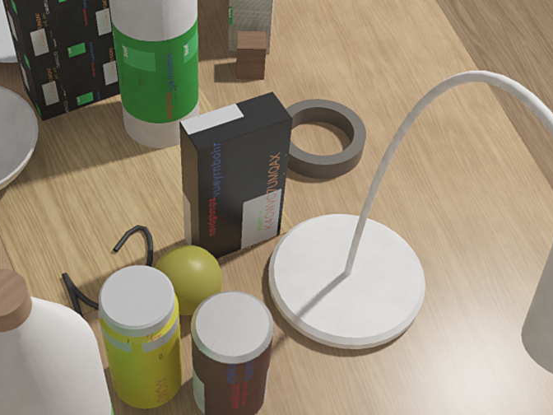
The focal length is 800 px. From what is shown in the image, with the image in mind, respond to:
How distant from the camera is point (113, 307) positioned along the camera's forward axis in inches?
23.85

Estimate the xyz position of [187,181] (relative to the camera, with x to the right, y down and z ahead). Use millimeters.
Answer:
(-83, -24, 737)

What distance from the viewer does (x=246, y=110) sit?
0.70m

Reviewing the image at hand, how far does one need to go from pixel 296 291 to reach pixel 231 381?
160mm

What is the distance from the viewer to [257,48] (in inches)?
37.30

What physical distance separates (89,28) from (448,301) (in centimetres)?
47.6

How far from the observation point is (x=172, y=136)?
892 millimetres

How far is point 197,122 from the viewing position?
69.2 centimetres

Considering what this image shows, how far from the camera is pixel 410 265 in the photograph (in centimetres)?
80.2

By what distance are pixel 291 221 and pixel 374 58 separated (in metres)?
0.29

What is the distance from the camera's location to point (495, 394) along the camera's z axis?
0.74 meters

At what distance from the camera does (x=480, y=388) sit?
2.437 feet

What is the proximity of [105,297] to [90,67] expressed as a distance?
1.233 ft

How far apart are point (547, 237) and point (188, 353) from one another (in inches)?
15.80

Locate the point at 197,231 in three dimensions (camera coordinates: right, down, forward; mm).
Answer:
(-76, 23, 764)

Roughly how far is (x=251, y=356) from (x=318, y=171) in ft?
1.03

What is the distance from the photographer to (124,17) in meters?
0.77

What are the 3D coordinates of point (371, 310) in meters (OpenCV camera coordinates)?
(0.091, 0.098, 0.767)
